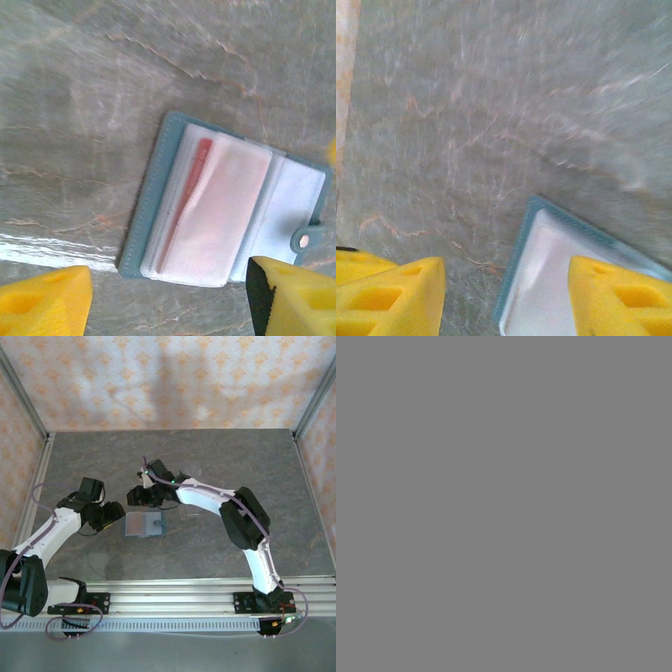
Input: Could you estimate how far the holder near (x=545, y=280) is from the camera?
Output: about 0.171 meters
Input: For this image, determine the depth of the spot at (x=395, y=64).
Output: about 0.298 meters
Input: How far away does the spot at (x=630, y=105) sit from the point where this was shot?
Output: about 0.137 meters
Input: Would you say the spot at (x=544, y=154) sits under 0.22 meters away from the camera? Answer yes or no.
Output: yes
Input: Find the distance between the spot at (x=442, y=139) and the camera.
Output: about 0.244 meters
